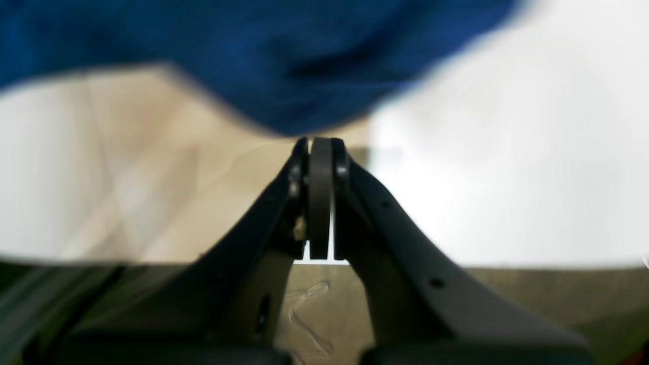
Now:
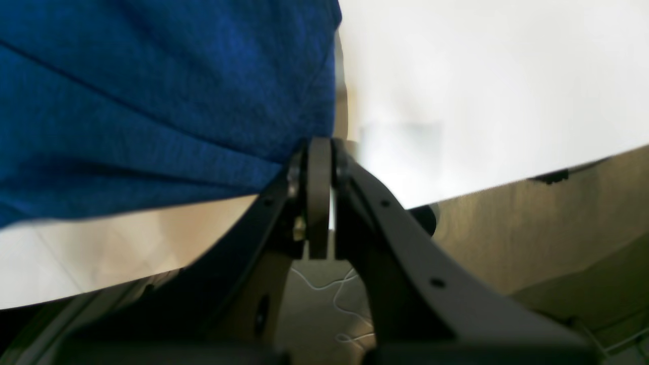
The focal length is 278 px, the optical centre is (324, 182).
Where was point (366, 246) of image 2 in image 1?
on the gripper
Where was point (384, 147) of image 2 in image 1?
[474, 206]
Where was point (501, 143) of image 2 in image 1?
[571, 230]
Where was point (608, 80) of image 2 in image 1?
out of view
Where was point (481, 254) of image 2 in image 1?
hidden
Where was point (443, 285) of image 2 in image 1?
on the gripper
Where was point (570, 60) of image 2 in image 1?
[647, 179]
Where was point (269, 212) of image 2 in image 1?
on the gripper
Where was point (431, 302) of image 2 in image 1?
on the gripper
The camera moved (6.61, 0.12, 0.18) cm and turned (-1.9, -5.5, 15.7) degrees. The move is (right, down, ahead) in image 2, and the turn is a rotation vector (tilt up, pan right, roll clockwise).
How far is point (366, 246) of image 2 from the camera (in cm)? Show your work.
In image 1: it moves with the camera, so can't triangulate
Estimated depth ≈ 8.0 cm
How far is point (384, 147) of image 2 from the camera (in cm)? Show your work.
In image 1: (474, 206)
Lens distortion: small
Without the rotation = (474, 206) rotated by (1.9, 5.5, -15.7) degrees = (510, 150)
Parallax in x = 510 − 384 = 126 px
Pixels from centre = 510 − 324 = 186 px
Depth = (focal length × move right − pixels from centre × move ahead) ÷ parallax = (278 × 6.61 − 186 × 0.18) ÷ 126 = (1837.58 − 33.48) ÷ 126 = 1804.1 ÷ 126 = 14.3 cm
